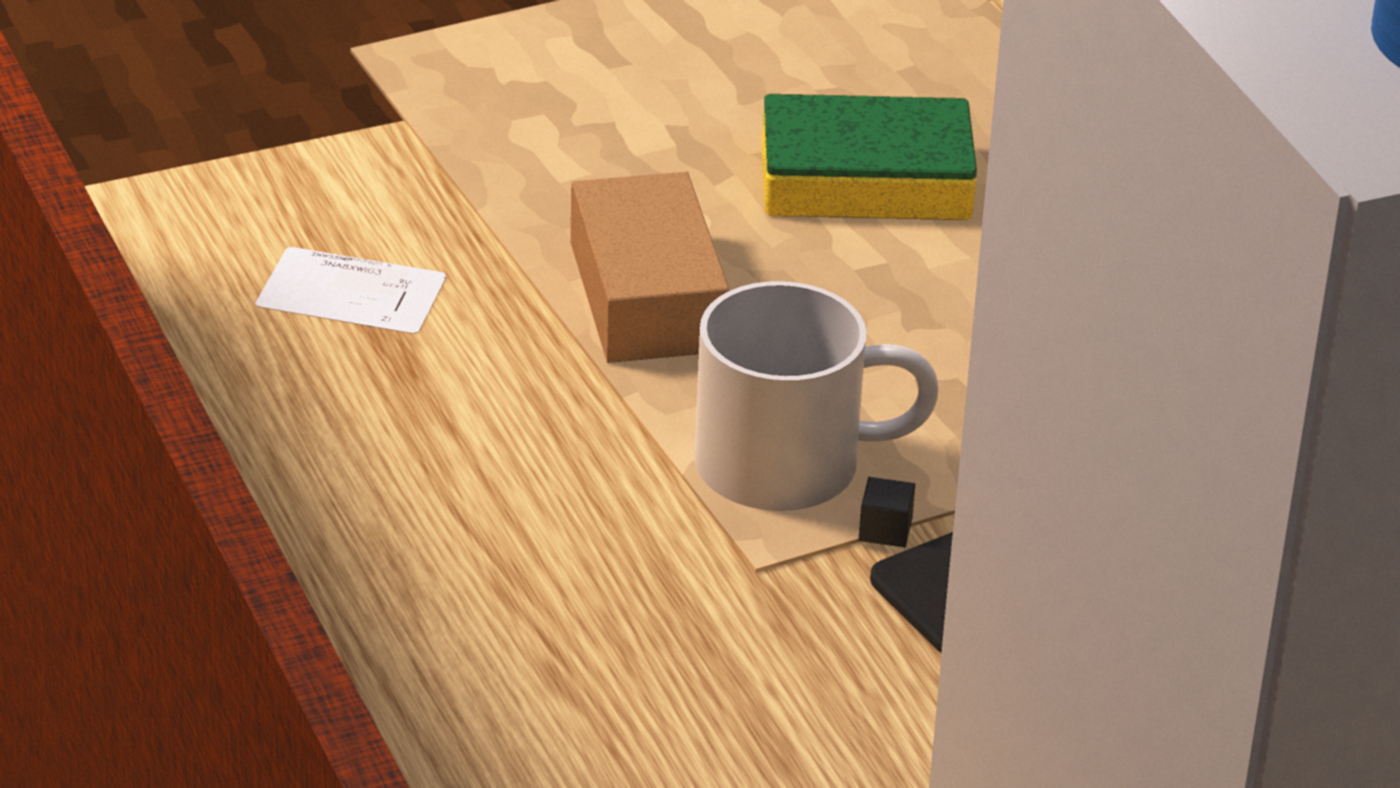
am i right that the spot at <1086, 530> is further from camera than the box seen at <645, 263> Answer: no
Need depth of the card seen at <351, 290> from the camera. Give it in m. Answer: 2.00
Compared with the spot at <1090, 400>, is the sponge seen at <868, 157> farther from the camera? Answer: yes
